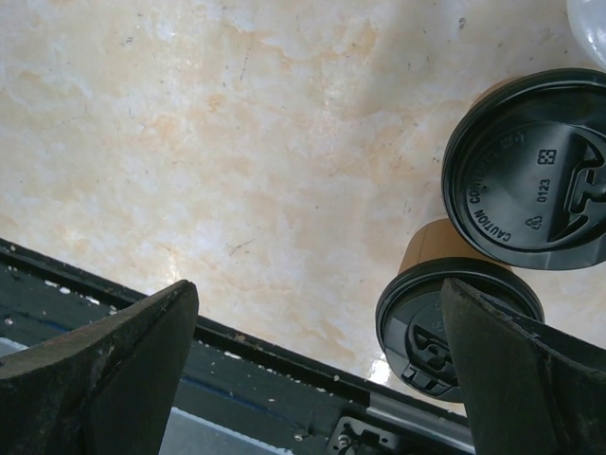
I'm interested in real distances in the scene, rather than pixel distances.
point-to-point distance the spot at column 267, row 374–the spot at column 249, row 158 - 8.9 inches.
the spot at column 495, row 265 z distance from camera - 7.9 inches.
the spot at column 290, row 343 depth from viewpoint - 15.3 inches.
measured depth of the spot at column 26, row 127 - 13.9 inches.
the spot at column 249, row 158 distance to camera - 12.2 inches.
